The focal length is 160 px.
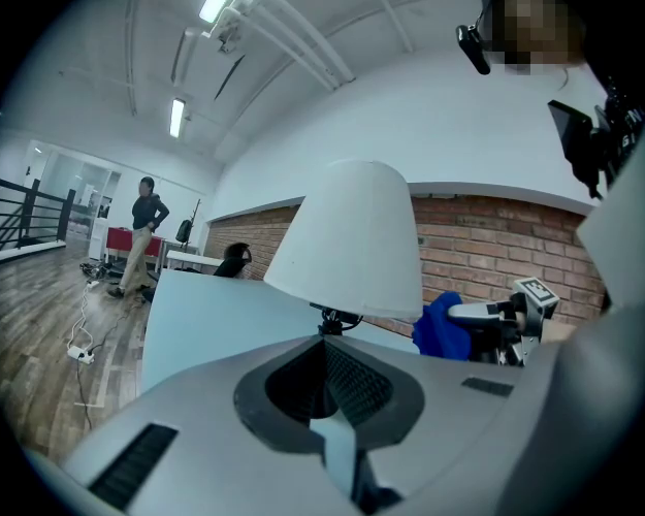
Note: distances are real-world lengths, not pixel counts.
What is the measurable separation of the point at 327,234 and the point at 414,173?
70.8cm

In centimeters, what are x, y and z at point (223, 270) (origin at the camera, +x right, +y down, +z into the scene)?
(-69.5, 9.2, 98.5)

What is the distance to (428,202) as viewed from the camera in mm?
660

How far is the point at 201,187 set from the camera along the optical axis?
130.86 inches

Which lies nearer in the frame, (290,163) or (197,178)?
(290,163)

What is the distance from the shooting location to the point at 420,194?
673mm

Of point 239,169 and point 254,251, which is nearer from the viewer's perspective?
point 254,251

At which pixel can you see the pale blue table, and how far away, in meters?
(210,323), 0.393 meters

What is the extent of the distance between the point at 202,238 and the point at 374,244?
15.811 ft

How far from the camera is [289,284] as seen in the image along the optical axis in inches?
5.33

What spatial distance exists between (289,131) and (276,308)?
1.87m

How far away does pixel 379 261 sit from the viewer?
0.13 metres

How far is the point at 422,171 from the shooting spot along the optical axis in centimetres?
56.9

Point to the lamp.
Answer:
(353, 245)

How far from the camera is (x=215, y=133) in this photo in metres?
2.41

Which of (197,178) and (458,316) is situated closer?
(458,316)

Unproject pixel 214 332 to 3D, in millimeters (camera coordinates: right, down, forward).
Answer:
(-299, 208, 356)

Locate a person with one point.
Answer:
(144, 234)

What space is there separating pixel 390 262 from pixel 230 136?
3996 mm

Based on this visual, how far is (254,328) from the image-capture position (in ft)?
1.49
